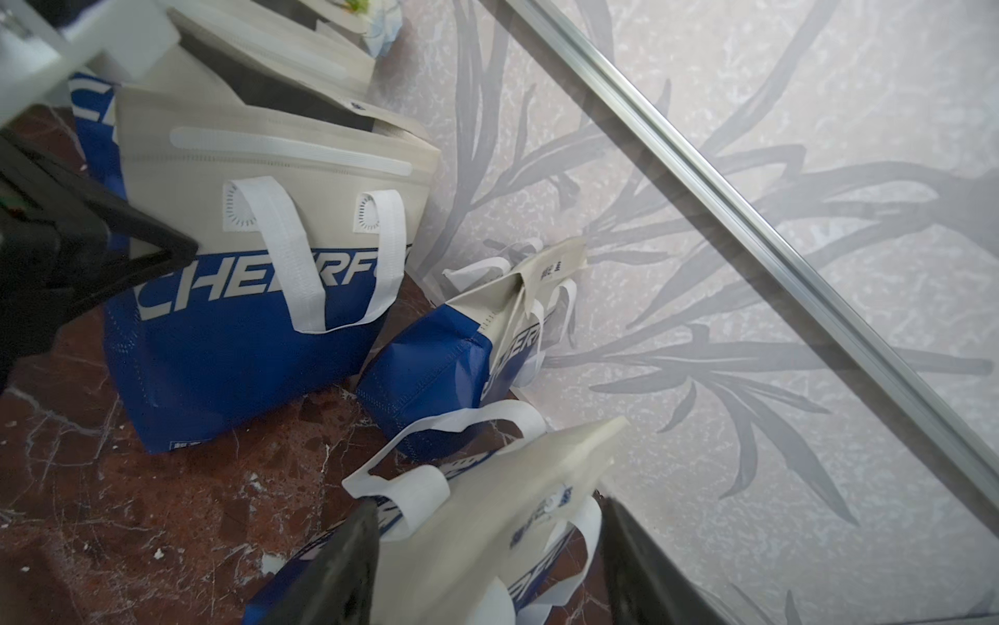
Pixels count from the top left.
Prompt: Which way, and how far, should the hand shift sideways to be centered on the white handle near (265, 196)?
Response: left: 5.3 in

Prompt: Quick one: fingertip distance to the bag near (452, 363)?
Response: about 10.3 in

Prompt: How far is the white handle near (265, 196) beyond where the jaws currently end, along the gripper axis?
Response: about 6.0 in

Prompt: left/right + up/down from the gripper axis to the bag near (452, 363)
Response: left: 1.5 in, down: 4.4 in

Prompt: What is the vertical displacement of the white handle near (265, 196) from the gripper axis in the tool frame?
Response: up: 2.1 in

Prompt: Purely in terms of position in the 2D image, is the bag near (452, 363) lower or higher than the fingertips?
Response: higher

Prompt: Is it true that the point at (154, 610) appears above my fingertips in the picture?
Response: no

